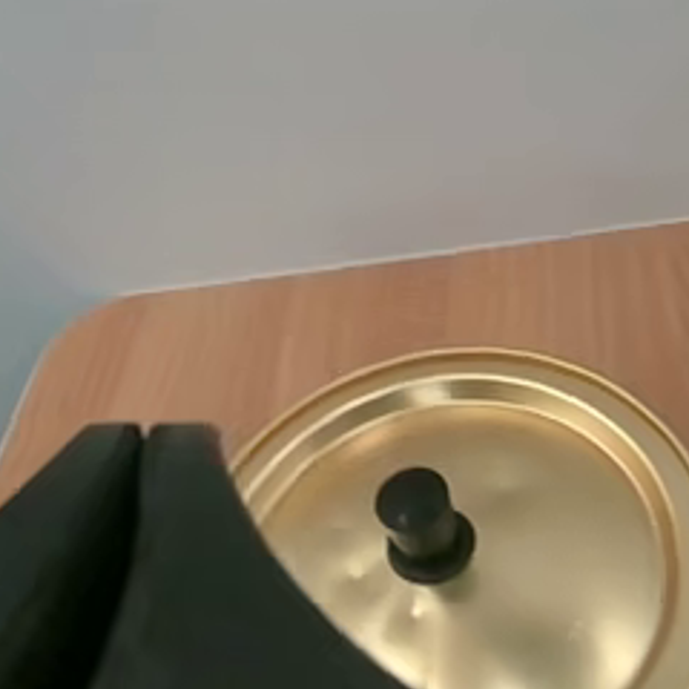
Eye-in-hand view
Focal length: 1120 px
Tell me how wide the black knob at (432, 535) is. Don't use digits.
One inch.
please estimate depth for the black knob at (432, 535)
Don't use digits.
Thirteen inches.
